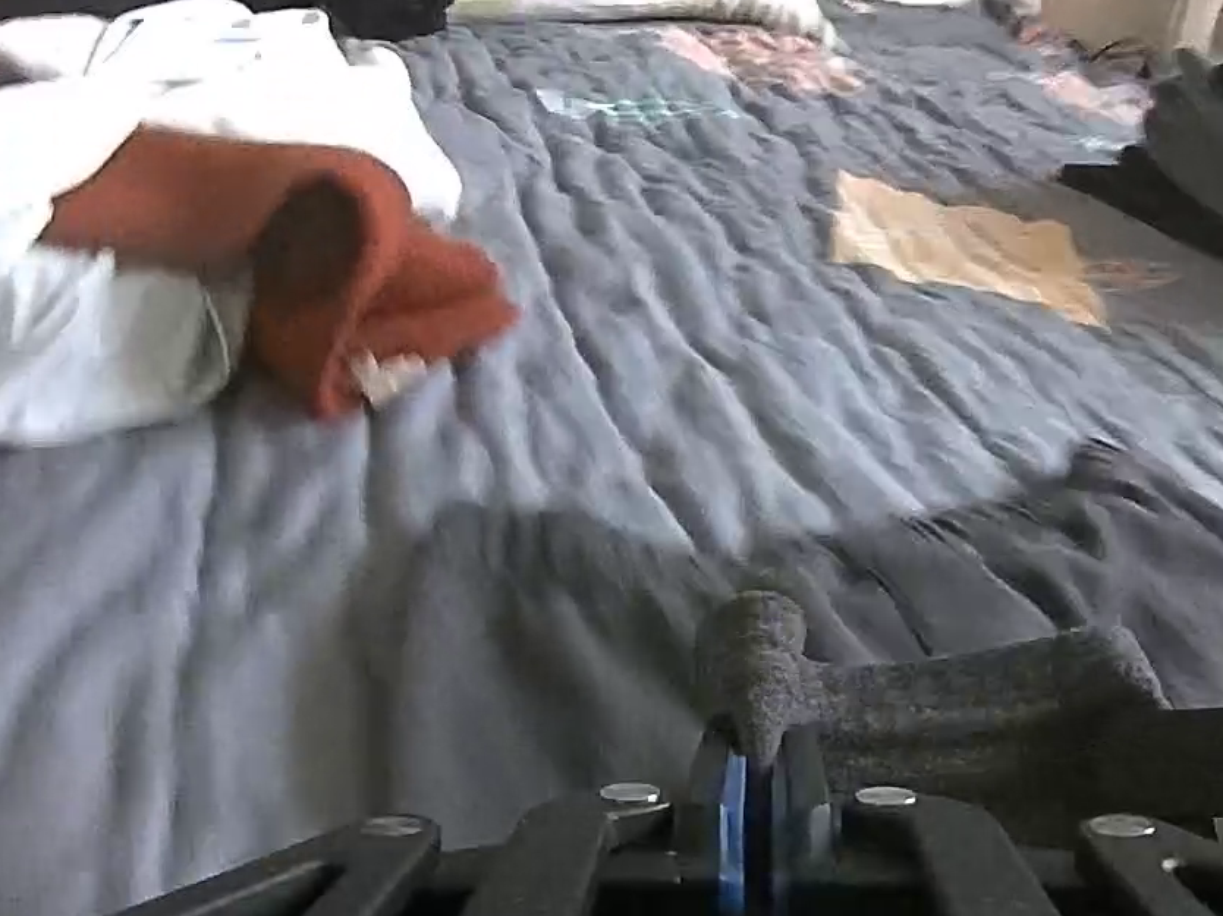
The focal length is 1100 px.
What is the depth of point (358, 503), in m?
0.36
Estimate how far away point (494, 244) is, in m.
0.57
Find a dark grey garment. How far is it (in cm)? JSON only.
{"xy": [928, 562], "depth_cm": 34.5}
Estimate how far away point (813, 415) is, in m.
0.47
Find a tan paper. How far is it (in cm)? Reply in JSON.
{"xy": [958, 239], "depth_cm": 72.5}
